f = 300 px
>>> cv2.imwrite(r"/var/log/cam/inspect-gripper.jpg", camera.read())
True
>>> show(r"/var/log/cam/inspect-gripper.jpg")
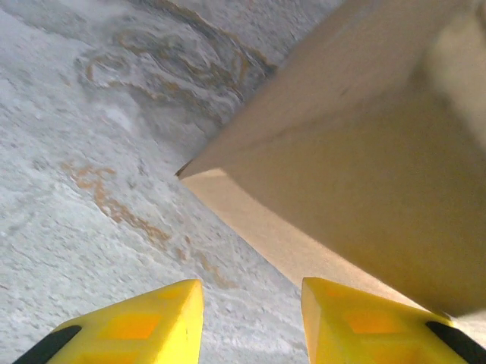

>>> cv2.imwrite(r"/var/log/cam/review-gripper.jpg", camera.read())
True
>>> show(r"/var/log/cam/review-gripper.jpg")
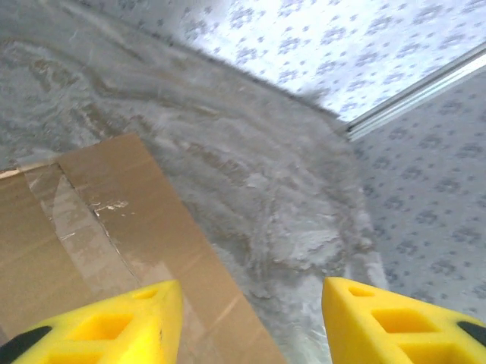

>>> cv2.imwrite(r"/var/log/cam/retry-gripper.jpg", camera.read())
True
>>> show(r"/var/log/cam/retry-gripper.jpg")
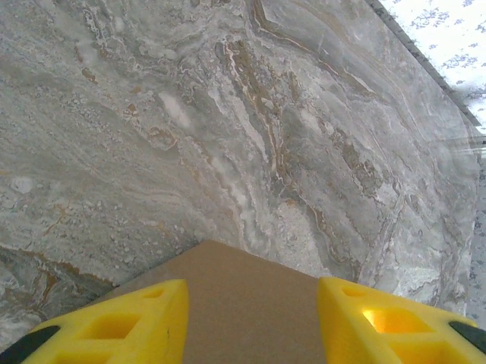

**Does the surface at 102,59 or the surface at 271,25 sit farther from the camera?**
I'd go with the surface at 271,25.

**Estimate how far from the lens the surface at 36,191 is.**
Around 18.3 cm.

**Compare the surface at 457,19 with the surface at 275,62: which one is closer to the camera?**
The surface at 275,62.

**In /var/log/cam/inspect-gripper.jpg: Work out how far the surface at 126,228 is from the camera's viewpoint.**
The depth is 17.2 cm.

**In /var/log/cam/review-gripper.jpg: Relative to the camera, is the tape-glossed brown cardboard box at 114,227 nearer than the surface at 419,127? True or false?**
true

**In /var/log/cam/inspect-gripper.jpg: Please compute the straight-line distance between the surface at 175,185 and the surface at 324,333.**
13.4 cm

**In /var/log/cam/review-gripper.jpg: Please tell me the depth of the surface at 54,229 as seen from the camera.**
17.6 cm from the camera.

